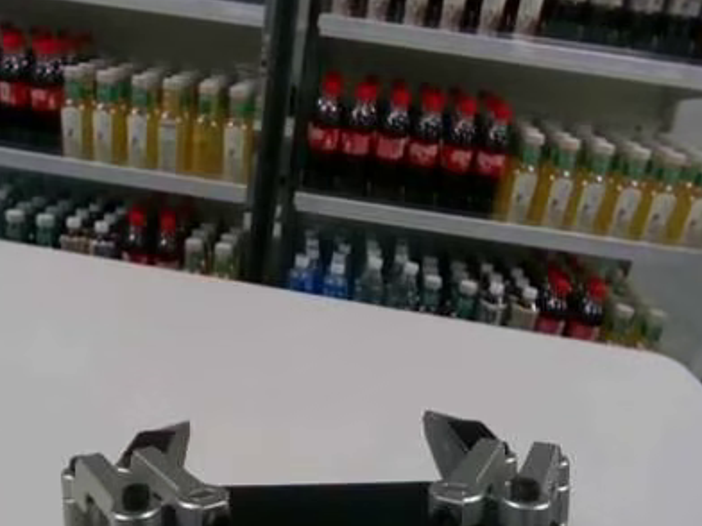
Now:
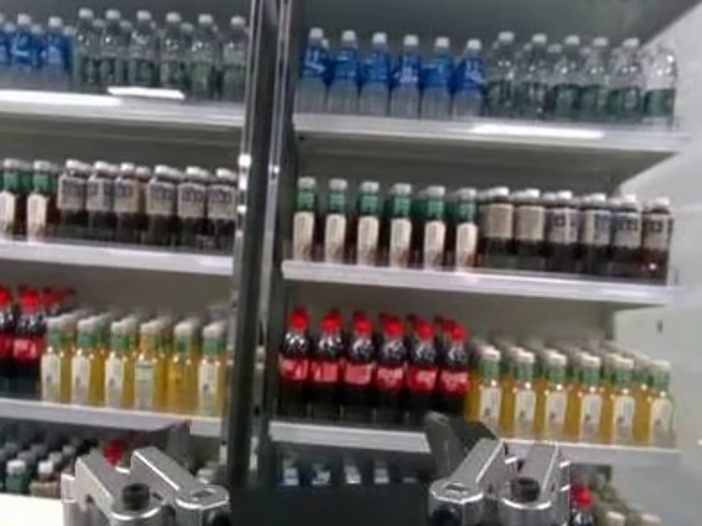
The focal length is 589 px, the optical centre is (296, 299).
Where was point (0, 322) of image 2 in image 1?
[15, 69]
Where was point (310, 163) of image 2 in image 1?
out of view
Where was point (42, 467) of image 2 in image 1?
[70, 222]
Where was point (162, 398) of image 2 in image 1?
[185, 160]
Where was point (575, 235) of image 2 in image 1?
[661, 2]
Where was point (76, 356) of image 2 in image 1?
[96, 111]
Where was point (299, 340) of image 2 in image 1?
[331, 107]
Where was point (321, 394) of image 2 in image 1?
[350, 167]
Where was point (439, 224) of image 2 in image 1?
out of view
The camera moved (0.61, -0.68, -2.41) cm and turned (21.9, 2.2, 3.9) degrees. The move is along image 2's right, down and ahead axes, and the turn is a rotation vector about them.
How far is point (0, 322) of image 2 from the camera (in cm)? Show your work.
Same point in image 1: (15, 69)
Lens distortion: small
With the camera's turn undone = (15, 69) rotated by (-21.9, -2.2, -3.9) degrees = (-1, 322)
Parallax in x = -1 - 0 = -1 px, too small to triangulate
Estimated depth: about 135.3 cm
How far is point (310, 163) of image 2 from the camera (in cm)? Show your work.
Same point in image 1: out of view, so can't triangulate
Estimated depth: about 152.0 cm
